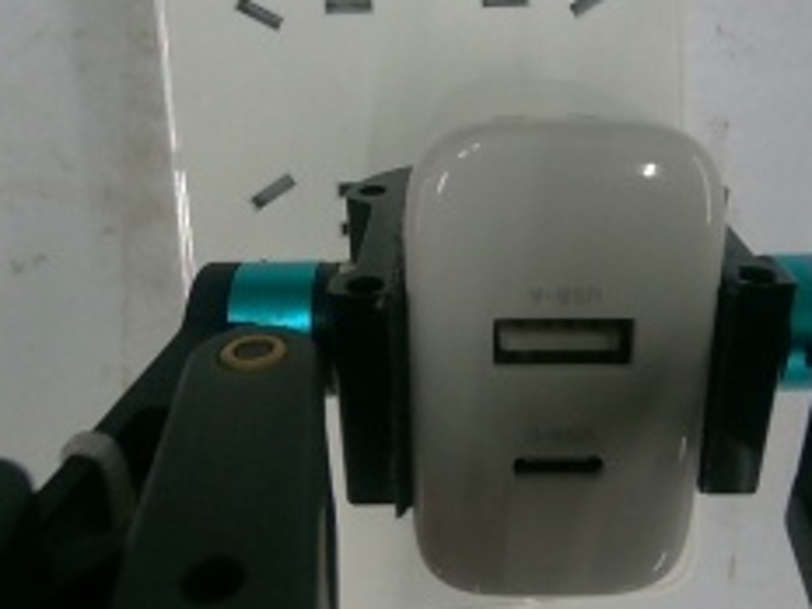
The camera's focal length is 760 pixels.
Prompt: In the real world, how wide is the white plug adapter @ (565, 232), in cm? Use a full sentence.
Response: Measured across, the white plug adapter @ (565, 232) comes to 3.4 centimeters.

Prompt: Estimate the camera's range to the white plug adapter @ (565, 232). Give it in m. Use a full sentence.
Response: The white plug adapter @ (565, 232) is at a depth of 0.082 meters.

